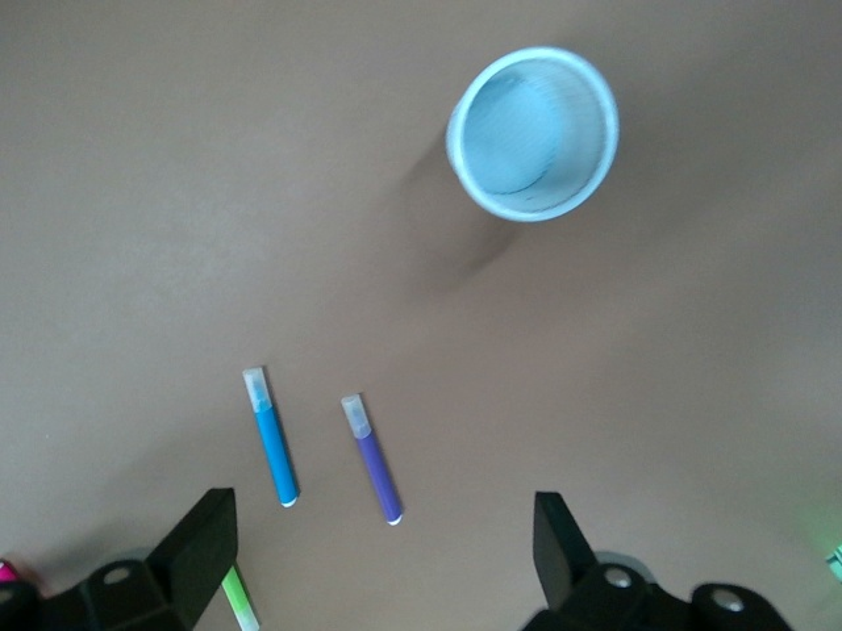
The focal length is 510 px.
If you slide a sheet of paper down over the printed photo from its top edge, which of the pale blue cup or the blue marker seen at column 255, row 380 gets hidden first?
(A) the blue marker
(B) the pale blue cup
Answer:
B
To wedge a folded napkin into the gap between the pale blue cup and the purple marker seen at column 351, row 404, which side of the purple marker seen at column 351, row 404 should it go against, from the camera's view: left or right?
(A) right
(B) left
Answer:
A
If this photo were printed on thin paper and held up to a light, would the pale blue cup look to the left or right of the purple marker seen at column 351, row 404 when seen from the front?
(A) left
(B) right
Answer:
B
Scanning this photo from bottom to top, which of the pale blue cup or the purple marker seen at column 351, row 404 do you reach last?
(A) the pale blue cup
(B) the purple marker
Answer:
A
